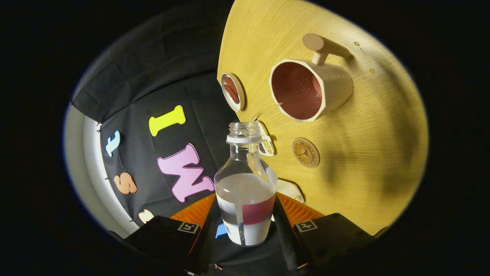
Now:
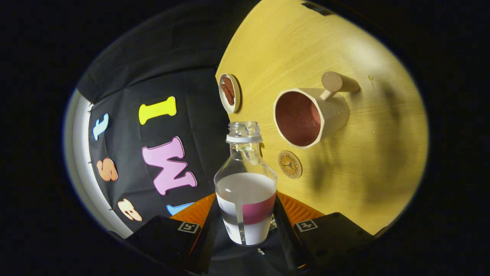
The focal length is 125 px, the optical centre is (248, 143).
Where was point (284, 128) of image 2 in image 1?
[287, 105]
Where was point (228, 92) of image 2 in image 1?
[231, 92]
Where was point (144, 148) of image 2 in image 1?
[159, 159]
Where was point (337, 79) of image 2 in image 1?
[318, 38]
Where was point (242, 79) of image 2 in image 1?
[242, 75]
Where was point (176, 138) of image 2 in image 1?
[189, 145]
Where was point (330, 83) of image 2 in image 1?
[312, 43]
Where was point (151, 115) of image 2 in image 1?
[161, 126]
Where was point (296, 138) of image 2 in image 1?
[301, 113]
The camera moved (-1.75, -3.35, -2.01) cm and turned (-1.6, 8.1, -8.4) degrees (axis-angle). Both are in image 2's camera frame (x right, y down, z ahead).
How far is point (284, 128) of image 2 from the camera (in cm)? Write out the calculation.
Same point in image 1: (287, 105)
Lens distortion: too large to triangulate
Depth ≈ 20.0 cm
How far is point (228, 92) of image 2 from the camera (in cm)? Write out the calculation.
Same point in image 1: (231, 92)
Lens distortion: too large to triangulate
Depth ≈ 55.7 cm
